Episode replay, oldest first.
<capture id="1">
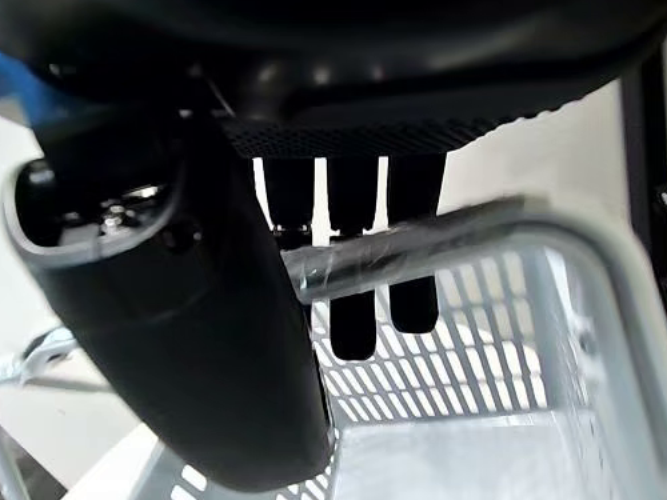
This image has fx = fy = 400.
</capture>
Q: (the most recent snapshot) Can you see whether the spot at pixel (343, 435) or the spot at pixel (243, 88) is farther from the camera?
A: The spot at pixel (343, 435)
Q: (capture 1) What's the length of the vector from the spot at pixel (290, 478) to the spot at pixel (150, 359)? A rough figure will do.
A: 4cm
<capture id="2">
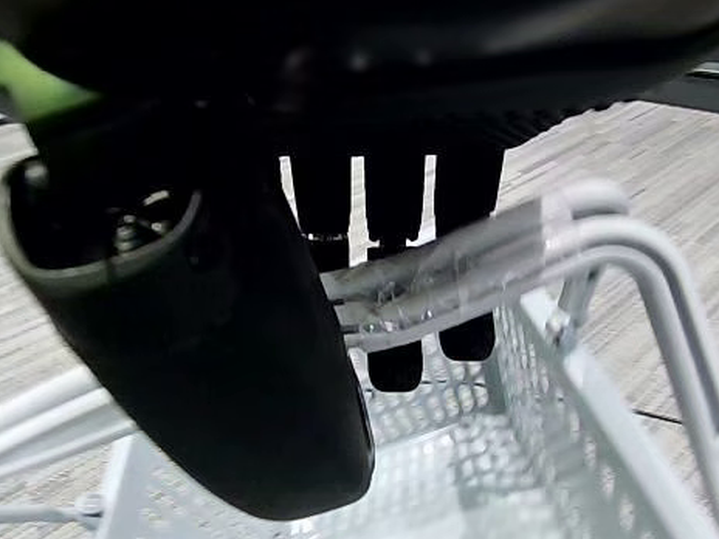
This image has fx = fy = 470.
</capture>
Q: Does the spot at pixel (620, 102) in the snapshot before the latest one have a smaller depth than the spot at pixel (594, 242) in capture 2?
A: No
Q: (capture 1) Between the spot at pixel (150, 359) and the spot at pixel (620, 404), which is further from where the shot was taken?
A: The spot at pixel (620, 404)
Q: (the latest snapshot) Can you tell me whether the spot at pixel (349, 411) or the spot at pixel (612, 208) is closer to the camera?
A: The spot at pixel (349, 411)
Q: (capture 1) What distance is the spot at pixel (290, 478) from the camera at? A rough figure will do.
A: 8cm
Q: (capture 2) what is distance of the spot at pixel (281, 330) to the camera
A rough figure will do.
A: 6cm
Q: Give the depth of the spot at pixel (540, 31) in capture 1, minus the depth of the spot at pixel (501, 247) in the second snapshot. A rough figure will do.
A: -5cm
